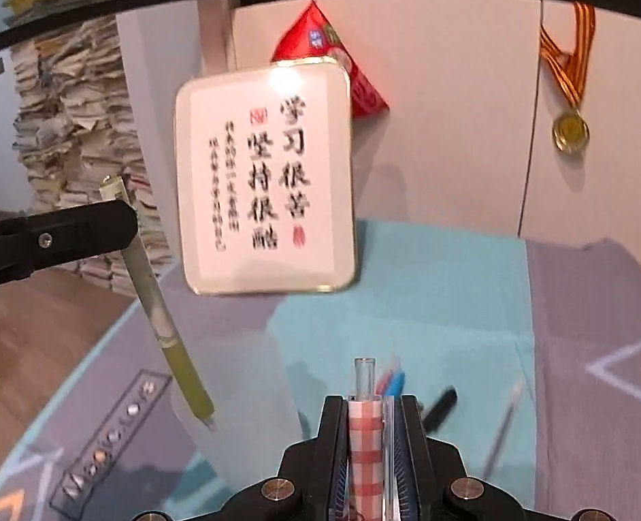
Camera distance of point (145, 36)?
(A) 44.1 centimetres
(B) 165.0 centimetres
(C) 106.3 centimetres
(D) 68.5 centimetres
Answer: (D)
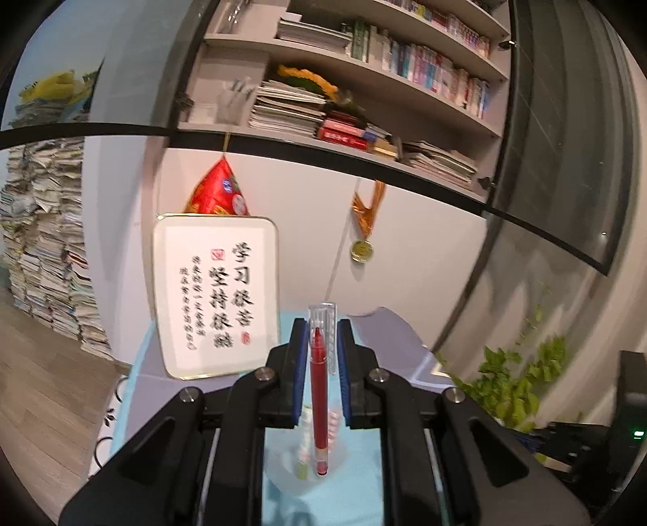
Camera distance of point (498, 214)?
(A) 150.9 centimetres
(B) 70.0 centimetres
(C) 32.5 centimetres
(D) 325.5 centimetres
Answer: (B)
